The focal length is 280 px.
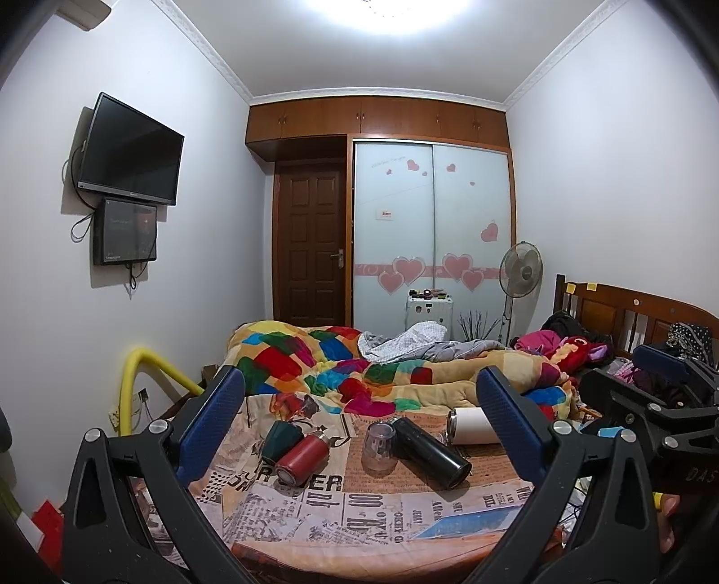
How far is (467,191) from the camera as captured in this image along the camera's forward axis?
228.8 centimetres

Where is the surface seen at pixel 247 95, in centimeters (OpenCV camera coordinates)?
(-110.7, -189.1, 204.3)

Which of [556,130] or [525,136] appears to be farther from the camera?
[525,136]

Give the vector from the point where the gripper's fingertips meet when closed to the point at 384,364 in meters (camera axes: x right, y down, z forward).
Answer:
(0.100, 0.277, 0.987)

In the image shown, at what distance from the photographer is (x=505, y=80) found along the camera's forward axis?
5.378 ft

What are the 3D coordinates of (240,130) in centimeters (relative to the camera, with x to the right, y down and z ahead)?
(-114.4, -150.4, 212.9)

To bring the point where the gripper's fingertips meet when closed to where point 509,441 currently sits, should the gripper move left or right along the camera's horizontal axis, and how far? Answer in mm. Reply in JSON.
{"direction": "right", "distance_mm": 54}

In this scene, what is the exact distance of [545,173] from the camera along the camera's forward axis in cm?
167.3

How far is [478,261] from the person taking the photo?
2.36 m

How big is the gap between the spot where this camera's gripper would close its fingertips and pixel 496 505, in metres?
0.46

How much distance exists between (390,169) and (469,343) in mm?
1807

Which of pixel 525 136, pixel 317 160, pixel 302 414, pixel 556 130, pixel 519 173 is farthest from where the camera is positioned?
pixel 317 160

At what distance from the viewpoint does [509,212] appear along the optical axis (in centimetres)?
228.8

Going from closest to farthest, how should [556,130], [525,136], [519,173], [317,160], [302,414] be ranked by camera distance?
[302,414] < [556,130] < [525,136] < [519,173] < [317,160]

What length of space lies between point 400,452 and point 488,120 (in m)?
2.86

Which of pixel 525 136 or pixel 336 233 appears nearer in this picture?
pixel 525 136

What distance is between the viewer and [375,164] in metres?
2.31

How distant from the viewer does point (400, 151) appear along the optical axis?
7.475 ft

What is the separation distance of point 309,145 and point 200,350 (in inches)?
84.56

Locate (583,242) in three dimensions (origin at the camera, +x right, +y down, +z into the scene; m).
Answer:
(1.420, -0.297, 1.315)

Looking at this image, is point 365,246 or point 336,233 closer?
point 365,246

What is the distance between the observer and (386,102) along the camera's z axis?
2170 millimetres

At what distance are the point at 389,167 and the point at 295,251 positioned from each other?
142.3 cm

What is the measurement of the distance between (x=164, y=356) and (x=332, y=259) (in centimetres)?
206.9

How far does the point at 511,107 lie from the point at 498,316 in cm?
208.8

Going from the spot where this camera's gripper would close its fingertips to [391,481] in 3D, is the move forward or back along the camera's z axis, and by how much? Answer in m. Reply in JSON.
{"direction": "forward", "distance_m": 0.298}

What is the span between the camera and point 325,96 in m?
2.17
